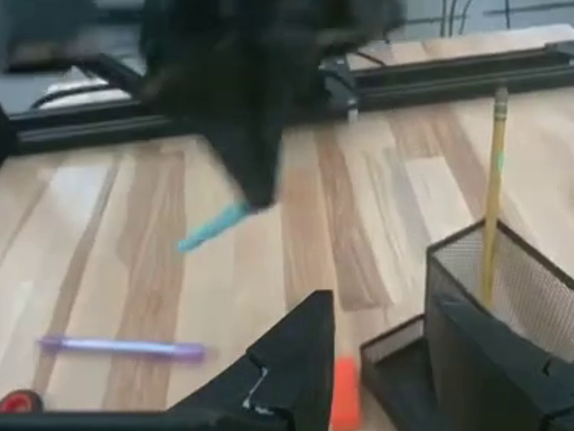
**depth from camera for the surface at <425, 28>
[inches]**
Around 104.9 in.

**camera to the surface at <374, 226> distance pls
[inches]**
18.0 in from the camera.

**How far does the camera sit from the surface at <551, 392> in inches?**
Roughly 2.4 in.

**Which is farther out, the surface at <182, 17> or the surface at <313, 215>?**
Farther: the surface at <313, 215>

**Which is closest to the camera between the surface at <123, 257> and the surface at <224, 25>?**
The surface at <224, 25> sits closer.

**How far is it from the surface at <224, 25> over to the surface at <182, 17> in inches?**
They're about 0.7 in apart.

